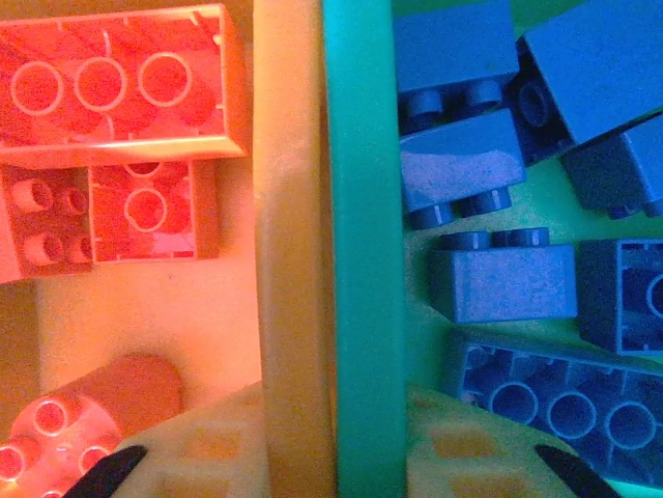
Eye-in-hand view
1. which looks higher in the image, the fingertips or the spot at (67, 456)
In the image, the fingertips appear higher than the spot at (67, 456).
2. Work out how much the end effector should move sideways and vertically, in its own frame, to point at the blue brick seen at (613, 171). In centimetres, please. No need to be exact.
Go 7 cm right and 5 cm up.
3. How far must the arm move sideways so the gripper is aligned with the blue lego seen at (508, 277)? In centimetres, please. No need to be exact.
4 cm right, approximately.
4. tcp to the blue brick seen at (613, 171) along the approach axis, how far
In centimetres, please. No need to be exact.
Close to 3 cm.
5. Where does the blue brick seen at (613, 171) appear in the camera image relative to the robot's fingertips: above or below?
The blue brick seen at (613, 171) appears above the robot's fingertips in the camera image.
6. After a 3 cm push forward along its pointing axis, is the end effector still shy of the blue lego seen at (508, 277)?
no
